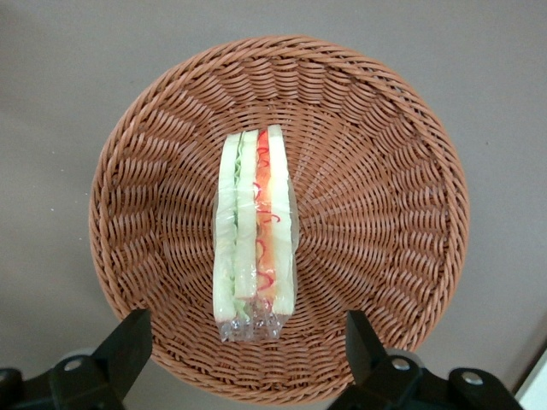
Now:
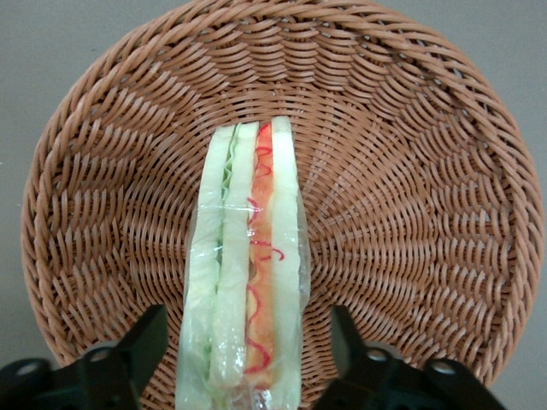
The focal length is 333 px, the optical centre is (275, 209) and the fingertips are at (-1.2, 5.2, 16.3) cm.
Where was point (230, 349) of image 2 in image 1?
[247, 275]
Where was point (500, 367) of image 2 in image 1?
[446, 302]
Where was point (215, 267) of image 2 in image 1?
[234, 228]
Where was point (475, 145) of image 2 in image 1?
[415, 139]
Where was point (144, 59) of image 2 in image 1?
[177, 89]
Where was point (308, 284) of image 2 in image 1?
[297, 237]
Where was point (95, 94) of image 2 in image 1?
[142, 115]
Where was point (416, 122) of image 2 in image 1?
[375, 124]
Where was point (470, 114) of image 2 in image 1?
[408, 117]
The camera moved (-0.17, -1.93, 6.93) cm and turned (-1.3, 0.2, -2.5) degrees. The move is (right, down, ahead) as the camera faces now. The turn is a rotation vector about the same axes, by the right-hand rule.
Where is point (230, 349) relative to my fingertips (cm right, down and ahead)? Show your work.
In image 1: (247, 275)
Lens distortion: small
With the camera's turn undone = (247, 275) rotated by (1.3, -0.2, 2.5) degrees = (243, 266)
Disparity in y = 266 − 349 = -83 px
Pixels from centre = 266 − 209 = 57 px
Depth = (focal length × move down − pixels from centre × move ahead) / disparity = (333 × (-1.93) − 57 × 6.93) / (-83) = (-642.69 − 395.01) / (-83) = -1037.7 / (-83) = 12.5 cm
Right of the camera = (x − centre x) × depth / focal length = (230 − 275) × 12.5 / 333 = -1.7 cm
Down from the camera = (y − centre y) × depth / focal length = (349 − 209) × 12.5 / 333 = 5.3 cm
Offset = (right, down, depth) − fingertips = (-1.7, 5.3, 12.5) − (-1.2, 5.2, 16.3) = (-0.5, 0.1, -3.8) cm
Between the fingers? maybe
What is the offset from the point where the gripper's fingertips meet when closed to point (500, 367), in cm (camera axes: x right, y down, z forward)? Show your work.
In image 1: (446, 302)
Lens distortion: small
With the camera's turn undone = (446, 302) rotated by (1.3, -0.2, 2.5) degrees = (439, 301)
Disparity in y = 301 − 367 = -66 px
Pixels from centre = 301 − 209 = 92 px
Depth = (focal length × move down − pixels from centre × move ahead) / disparity = (333 × (-1.93) − 92 × 6.93) / (-66) = (-642.69 − 637.56) / (-66) = -1280.25 / (-66) = 19.4 cm
Right of the camera = (x − centre x) × depth / focal length = (500 − 275) × 19.4 / 333 = 13.1 cm
Down from the camera = (y − centre y) × depth / focal length = (367 − 209) × 19.4 / 333 = 9.2 cm
Offset = (right, down, depth) − fingertips = (13.1, 9.2, 19.4) − (-1.2, 5.2, 16.3) = (14.3, 4.0, 3.1) cm
Between the fingers? no
